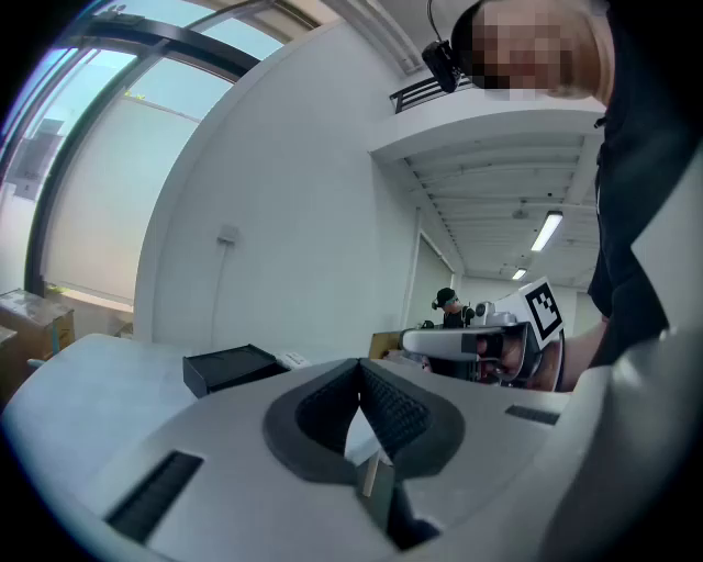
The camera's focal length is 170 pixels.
Please report the distance between the lens and the spot at pixel (x=286, y=134). (in cm) -> The camera is 79.0 centimeters from the spot at pixel (x=286, y=134).
If I'm looking through this camera, how far away is the spot at pixel (x=352, y=237), in cm? -> About 129.3 centimeters from the camera.
distance camera the spot at pixel (x=290, y=165)
(in cm) -> The depth is 85.3 centimeters.
Measure the straight-line distance from the spot at pixel (x=399, y=130) to the spot at pixel (x=352, y=237). (in cm) -> The distance is about 111.6 centimeters.
If I'm looking through this camera, how far away is the spot at pixel (x=470, y=220), in cm? -> Looks like 238.7 centimeters.
